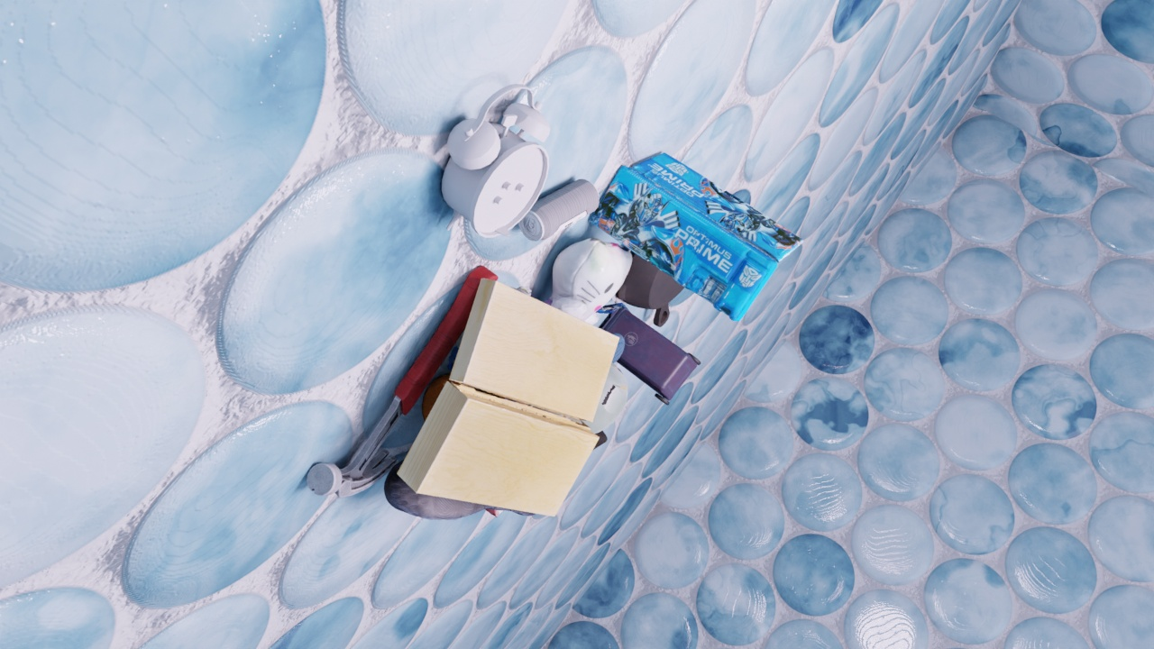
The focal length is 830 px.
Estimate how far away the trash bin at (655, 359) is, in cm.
140.6
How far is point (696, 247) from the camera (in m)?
1.043
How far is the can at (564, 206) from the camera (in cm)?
98.3
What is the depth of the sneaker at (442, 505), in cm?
112.3
